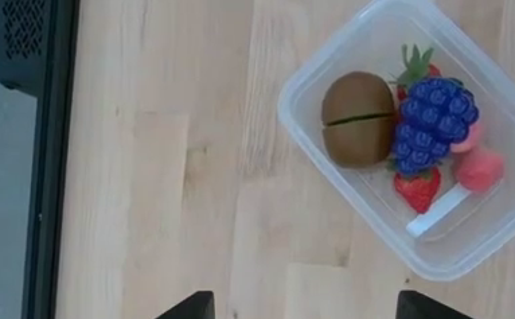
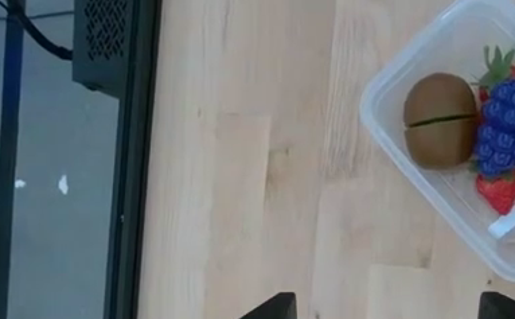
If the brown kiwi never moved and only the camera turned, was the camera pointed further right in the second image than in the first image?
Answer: no
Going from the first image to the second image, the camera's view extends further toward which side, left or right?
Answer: left
